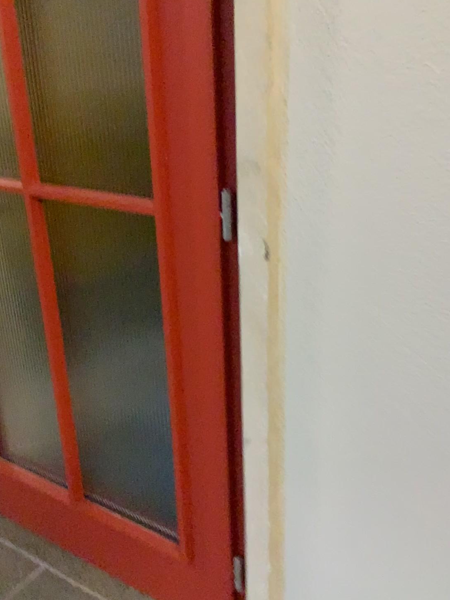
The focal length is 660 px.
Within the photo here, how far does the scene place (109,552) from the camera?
1.84 m

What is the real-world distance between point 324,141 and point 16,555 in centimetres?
159

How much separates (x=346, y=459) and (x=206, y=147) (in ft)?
2.01

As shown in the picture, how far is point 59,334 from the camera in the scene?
105 inches

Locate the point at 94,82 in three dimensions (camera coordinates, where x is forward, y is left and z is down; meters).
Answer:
(3.04, 0.60, -0.99)

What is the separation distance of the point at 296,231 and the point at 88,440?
5.16ft

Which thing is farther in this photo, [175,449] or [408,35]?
[175,449]

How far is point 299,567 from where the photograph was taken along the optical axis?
133 cm

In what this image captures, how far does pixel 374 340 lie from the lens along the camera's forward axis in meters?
1.06

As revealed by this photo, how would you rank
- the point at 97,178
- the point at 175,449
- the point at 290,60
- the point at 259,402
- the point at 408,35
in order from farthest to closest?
the point at 97,178, the point at 175,449, the point at 259,402, the point at 290,60, the point at 408,35

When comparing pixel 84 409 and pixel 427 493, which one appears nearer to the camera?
pixel 427 493

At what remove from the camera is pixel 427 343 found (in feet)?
3.32

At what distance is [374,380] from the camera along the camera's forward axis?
1088mm

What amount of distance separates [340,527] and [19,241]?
1.34 m

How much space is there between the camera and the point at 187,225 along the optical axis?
129 cm

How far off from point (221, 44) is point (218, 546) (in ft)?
3.61

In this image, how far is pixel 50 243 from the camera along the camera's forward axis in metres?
2.96

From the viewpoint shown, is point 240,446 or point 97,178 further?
point 97,178

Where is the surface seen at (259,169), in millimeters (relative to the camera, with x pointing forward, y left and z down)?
(1047, -54, -206)

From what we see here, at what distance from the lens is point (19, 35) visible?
1449mm

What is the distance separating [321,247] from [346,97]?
0.23 metres

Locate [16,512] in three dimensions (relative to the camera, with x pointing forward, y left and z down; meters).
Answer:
(2.09, 0.66, 0.67)

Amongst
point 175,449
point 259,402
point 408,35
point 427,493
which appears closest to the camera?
point 408,35
